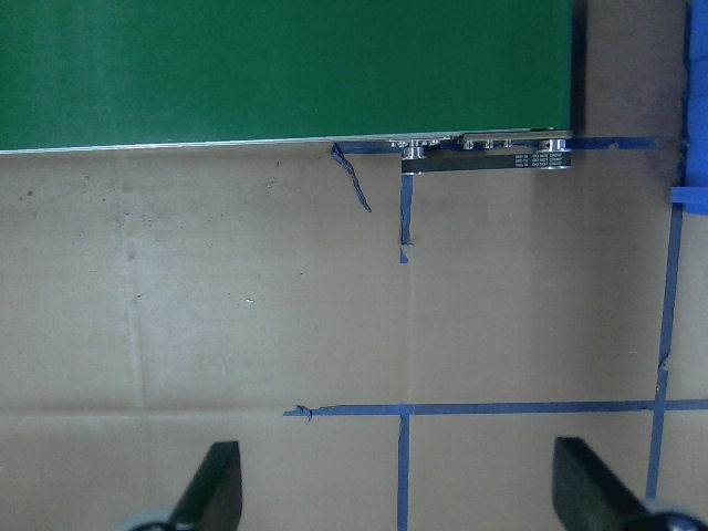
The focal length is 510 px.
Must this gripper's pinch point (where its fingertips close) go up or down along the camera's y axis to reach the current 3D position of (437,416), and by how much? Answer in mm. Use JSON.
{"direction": "down", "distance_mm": 84}

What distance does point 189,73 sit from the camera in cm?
36.9

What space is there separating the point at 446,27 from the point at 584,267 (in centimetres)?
24.1

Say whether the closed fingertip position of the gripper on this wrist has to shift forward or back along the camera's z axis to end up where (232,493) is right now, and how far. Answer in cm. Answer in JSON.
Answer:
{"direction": "back", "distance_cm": 2.2}

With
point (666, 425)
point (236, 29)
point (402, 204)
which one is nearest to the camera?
point (236, 29)

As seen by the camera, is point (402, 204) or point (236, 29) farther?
point (402, 204)

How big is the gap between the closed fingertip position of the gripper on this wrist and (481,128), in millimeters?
273

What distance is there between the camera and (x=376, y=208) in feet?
1.49

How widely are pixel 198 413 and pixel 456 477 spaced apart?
252 mm

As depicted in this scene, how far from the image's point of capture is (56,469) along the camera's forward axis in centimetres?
49.2

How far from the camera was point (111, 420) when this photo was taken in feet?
1.59

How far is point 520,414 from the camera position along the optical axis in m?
0.48

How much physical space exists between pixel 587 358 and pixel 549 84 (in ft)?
0.83

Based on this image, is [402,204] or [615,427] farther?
[615,427]

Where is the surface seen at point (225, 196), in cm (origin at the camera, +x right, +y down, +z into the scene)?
(-11.5, -6.1, 45.1)

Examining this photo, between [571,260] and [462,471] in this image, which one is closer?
[571,260]

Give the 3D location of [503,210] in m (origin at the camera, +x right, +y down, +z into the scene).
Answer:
(0.130, -0.048, 0.453)

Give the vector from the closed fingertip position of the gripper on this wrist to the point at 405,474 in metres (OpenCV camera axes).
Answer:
(0.035, 0.142, 0.332)

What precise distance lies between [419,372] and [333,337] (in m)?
0.09

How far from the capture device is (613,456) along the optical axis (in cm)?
48.9

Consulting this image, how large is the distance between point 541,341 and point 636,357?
0.09m

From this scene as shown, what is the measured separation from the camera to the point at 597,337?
0.47 m

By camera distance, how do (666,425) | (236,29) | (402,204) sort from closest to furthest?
1. (236,29)
2. (402,204)
3. (666,425)

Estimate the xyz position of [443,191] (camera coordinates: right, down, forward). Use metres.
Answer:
(0.076, -0.064, 0.450)

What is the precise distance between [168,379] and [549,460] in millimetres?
367

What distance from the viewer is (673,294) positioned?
18.27 inches

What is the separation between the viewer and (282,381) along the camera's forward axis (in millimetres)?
478
